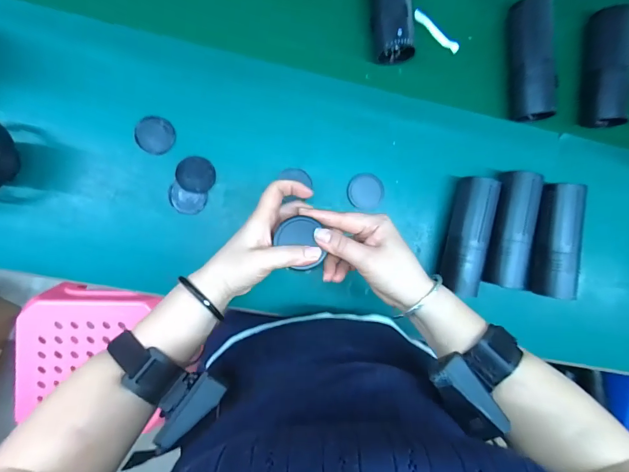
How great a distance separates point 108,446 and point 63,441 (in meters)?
0.031

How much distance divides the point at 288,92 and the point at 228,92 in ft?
0.290

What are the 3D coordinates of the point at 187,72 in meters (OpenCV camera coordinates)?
(-0.179, -0.230, 0.504)

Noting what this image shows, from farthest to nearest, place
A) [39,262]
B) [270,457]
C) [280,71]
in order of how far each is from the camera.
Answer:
[280,71] > [39,262] > [270,457]

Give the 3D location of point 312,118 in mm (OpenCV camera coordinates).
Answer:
(-3, -181, 548)

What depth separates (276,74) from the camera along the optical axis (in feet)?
1.777

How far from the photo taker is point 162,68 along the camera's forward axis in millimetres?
495

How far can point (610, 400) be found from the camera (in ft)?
3.294

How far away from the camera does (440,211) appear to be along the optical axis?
533mm

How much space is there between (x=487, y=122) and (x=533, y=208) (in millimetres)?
157

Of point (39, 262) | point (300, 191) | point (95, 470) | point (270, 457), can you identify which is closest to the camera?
point (270, 457)

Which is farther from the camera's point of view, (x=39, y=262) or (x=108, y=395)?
(x=39, y=262)

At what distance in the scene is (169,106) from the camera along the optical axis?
497 millimetres

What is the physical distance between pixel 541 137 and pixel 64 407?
66.6cm

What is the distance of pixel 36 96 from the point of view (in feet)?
1.576

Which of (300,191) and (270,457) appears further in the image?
(300,191)

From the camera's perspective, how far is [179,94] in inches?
19.76

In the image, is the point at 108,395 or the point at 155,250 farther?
the point at 155,250

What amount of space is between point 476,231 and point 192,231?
38.6 centimetres

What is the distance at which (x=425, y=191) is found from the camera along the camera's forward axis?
0.540 metres

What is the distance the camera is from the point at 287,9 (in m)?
0.518

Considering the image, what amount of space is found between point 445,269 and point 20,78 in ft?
2.073

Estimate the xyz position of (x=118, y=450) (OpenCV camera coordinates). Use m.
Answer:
(-0.156, 0.170, 0.285)
